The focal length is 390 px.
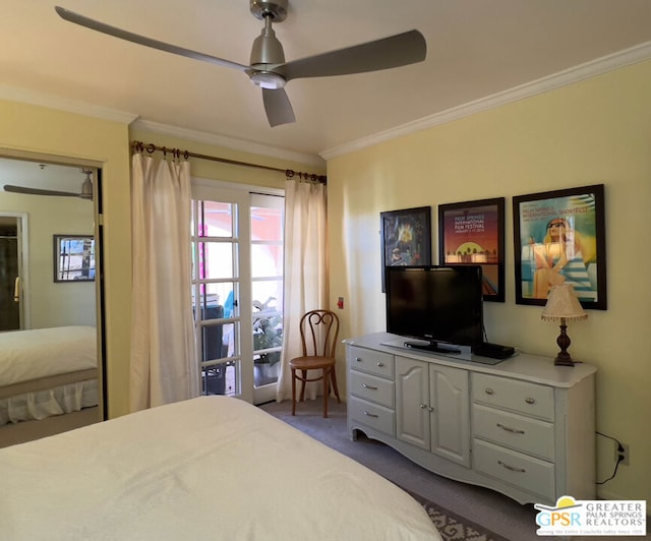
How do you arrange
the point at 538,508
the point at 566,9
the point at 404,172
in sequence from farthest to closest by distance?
the point at 404,172 > the point at 538,508 > the point at 566,9

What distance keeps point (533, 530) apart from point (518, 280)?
1.48 metres

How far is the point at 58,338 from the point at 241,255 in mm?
1625

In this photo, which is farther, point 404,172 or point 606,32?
point 404,172

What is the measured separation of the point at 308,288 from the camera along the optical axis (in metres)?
4.13

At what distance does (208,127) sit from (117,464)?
8.92 ft

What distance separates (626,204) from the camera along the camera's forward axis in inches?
88.3

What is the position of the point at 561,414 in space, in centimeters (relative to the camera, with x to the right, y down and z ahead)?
(125, 76, 204)

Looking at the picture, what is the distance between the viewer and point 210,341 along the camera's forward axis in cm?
363

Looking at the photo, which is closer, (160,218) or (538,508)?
(538,508)

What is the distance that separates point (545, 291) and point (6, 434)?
12.7 ft

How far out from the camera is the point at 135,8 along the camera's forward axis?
1.76m

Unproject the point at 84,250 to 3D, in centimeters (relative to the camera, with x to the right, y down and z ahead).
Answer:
(-183, -15, 293)

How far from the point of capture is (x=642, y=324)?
2191mm

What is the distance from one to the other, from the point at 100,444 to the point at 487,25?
104 inches

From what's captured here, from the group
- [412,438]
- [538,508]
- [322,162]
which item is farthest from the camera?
[322,162]

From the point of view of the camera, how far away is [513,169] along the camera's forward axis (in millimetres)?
2713

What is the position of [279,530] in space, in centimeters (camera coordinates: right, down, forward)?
(-13, 73, 109)

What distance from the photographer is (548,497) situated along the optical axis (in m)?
2.07

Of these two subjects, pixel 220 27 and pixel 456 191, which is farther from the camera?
pixel 456 191

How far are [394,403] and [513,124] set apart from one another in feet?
7.12

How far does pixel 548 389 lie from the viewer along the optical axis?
6.81 feet

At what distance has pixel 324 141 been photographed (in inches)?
148
